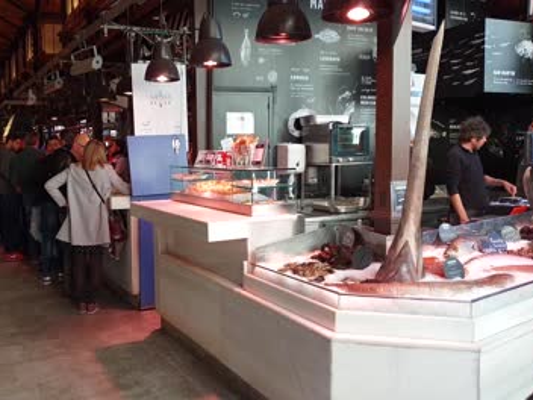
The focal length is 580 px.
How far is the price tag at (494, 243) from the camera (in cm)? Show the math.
Edges: (481, 244), (507, 244)
Physical size ≈ 15.2 cm
Apparent size = 507 - 481 = 26 px
Depth = focal length * physical size / apparent size = 580 * 15.2 / 26 = 339.1 cm
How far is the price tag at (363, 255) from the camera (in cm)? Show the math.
Edges: (361, 244), (361, 269)
Physical size ≈ 13.4 cm
Apparent size = 269 - 244 = 25 px
Depth = focal length * physical size / apparent size = 580 * 13.4 / 25 = 310.9 cm
